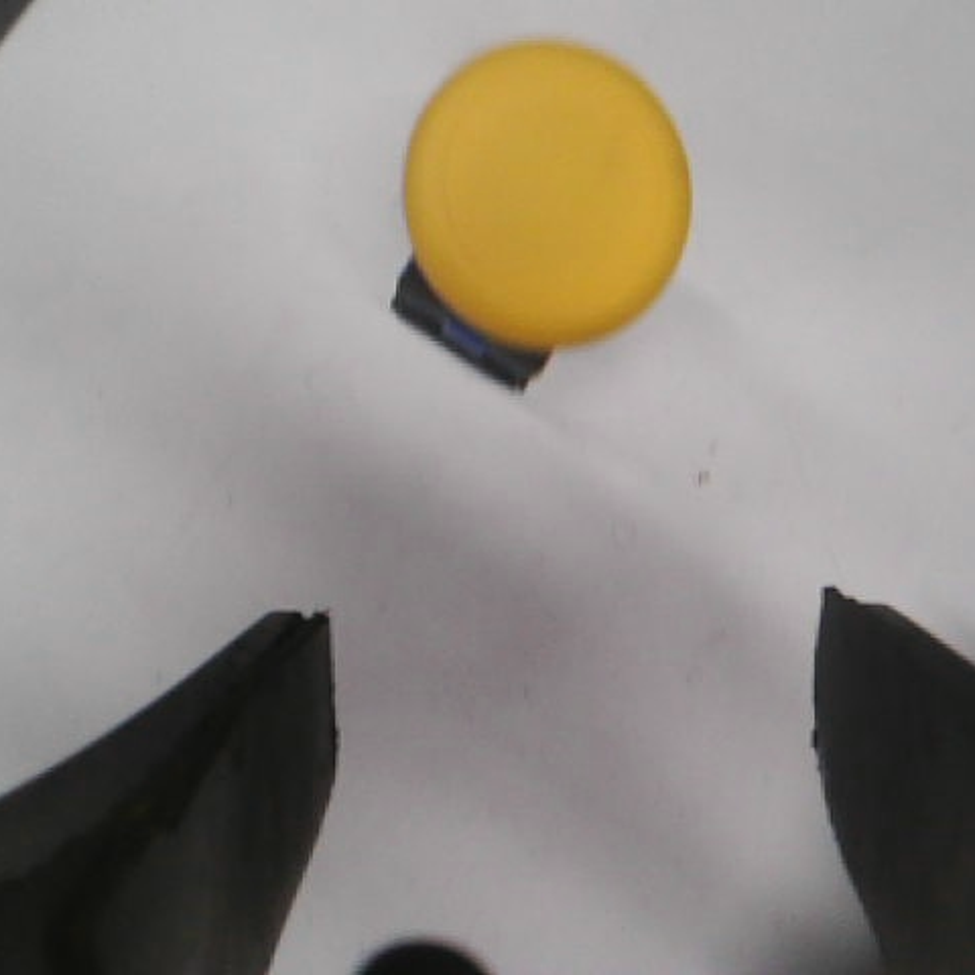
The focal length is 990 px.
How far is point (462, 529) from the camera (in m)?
0.204
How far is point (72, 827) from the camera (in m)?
0.069
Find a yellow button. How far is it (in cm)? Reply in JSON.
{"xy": [547, 173], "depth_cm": 12.9}
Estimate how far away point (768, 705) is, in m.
0.214
